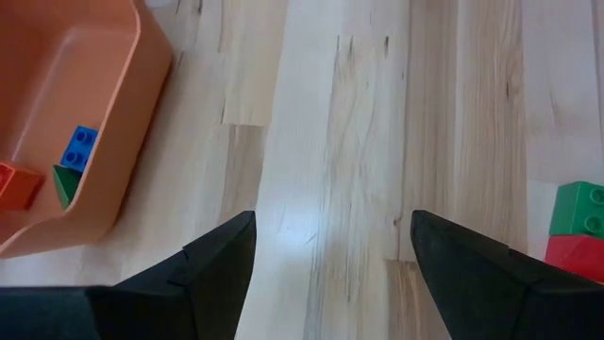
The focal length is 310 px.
Along the approach axis, how far is the green block located at [578, 218] ahead of the jaws (cm)? Leave out the unit.
5

How far in front of the tool tip does the blue block located at [76, 155] sit along the gripper's pointing direction, ignoring sideways offset (cm)? Leave out the unit.
11

Fingertips to the orange block located at [20, 179]: how far (cm)? Leave out the unit.
26

Is the green block located at [578, 218] on the gripper's right or left side?
right

In the left-right direction, how far is the blue block located at [76, 155] from the fingers (cm)?
left 17

